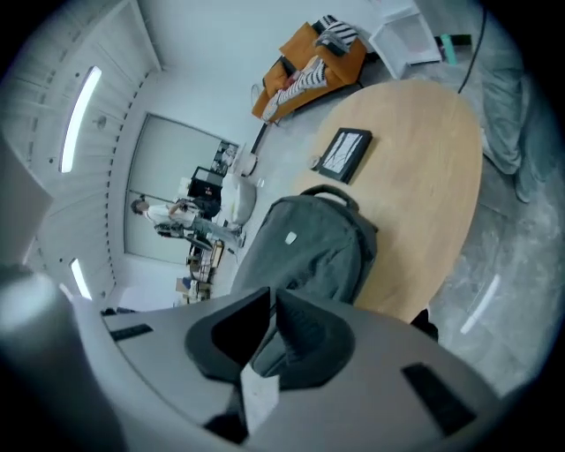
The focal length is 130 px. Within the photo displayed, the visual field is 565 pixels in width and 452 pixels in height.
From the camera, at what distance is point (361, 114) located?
0.872 feet

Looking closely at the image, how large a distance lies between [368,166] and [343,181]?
0.066 meters

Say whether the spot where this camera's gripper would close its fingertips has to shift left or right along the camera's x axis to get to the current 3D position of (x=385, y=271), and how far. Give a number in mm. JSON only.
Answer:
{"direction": "right", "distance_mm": 194}

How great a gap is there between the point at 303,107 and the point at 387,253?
202.7cm

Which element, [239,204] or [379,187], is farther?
[239,204]

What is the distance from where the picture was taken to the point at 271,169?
1726 millimetres

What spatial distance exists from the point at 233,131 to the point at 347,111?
2.707 metres

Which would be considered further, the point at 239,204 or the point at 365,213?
the point at 239,204

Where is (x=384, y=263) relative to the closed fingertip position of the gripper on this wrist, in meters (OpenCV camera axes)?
(0.194, 0.013, 0.086)

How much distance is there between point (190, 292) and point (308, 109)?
14.496 feet

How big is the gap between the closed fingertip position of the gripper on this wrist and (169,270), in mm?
4097

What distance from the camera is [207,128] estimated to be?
2050 mm

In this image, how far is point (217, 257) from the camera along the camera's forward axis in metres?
2.871

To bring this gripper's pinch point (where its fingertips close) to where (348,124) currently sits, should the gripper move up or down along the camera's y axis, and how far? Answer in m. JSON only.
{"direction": "up", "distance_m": 0.345}

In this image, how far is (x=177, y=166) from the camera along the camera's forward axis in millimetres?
2215

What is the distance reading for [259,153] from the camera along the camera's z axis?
7.861 feet

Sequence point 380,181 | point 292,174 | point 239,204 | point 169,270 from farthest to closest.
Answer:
point 169,270, point 239,204, point 292,174, point 380,181

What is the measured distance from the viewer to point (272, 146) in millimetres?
1916

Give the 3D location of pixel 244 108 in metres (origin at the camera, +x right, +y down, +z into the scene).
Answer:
(-0.656, -2.316, 2.082)

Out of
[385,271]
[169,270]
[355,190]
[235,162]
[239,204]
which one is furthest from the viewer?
[169,270]

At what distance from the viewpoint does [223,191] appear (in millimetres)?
2213

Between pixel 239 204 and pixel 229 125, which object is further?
pixel 229 125

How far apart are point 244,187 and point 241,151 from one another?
0.934m

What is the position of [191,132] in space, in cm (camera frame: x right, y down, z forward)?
(-172.2, -185.6, 206.7)

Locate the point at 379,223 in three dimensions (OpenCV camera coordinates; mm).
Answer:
(191, -4, 215)

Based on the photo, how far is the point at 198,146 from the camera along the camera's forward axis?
223.7 cm

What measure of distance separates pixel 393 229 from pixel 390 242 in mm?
24
